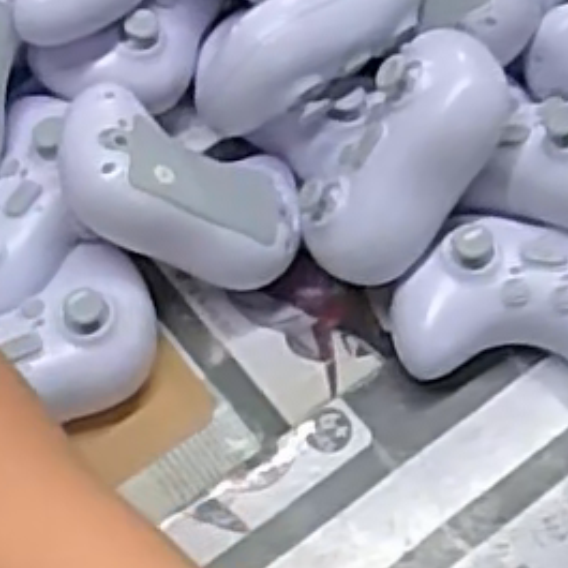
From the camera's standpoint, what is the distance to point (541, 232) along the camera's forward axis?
1.758ft

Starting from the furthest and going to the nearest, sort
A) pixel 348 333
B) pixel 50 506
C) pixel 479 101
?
pixel 348 333, pixel 479 101, pixel 50 506

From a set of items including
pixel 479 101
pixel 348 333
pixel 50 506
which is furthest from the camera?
pixel 348 333

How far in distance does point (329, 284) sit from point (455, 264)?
0.206 ft

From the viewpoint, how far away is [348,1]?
1.755 ft

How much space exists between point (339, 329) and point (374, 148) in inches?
3.33

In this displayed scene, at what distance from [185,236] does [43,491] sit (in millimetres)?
266

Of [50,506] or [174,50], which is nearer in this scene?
[50,506]

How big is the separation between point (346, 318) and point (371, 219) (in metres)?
0.06

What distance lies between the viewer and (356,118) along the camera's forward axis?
556 mm

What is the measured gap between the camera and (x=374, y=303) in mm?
555

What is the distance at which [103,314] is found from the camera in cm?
50.4

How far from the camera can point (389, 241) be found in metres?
0.52

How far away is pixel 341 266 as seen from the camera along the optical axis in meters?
0.53

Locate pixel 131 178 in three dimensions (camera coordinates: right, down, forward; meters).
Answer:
(-0.061, -0.042, 0.500)

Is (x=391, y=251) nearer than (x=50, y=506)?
No

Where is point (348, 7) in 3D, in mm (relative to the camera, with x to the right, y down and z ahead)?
(28, -119, 536)

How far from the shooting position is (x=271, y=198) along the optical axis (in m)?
0.54

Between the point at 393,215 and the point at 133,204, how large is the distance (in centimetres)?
10.6

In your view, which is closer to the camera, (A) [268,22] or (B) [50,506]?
(B) [50,506]

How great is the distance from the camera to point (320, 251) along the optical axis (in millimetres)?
531

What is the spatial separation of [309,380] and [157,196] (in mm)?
106

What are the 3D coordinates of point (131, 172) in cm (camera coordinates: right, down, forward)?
(-6.1, -4.5, 50.0)
